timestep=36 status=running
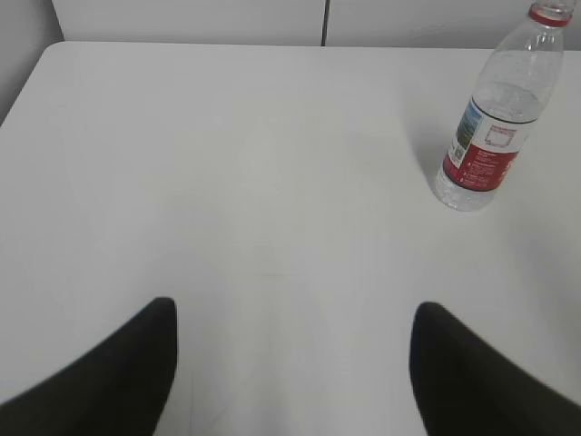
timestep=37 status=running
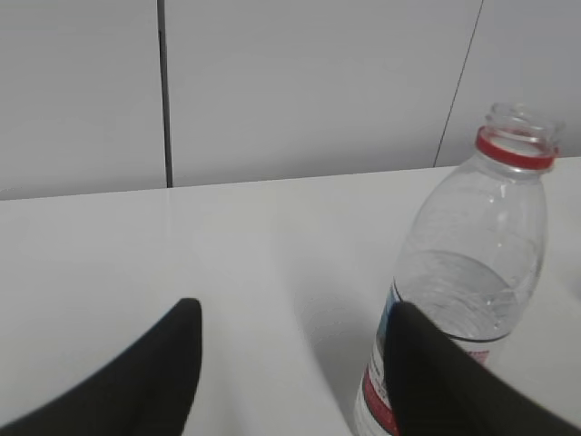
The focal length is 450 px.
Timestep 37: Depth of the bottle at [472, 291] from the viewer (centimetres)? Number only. 19.5
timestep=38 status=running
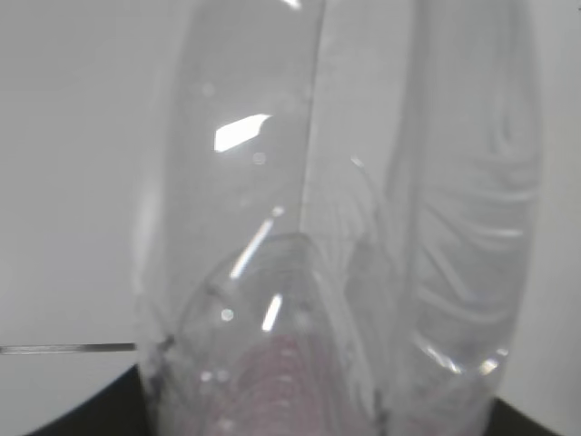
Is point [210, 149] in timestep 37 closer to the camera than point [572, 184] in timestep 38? No
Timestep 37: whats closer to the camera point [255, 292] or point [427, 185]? point [255, 292]
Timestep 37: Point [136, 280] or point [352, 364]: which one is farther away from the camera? point [136, 280]
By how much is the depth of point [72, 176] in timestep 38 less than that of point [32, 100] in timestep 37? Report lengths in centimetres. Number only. 10.3
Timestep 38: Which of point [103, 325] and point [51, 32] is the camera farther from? point [103, 325]
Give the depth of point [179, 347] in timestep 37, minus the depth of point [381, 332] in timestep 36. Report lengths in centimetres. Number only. -27.9
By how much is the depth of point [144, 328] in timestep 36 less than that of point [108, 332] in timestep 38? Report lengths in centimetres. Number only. 29.1
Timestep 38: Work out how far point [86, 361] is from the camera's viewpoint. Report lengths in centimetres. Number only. 38.5
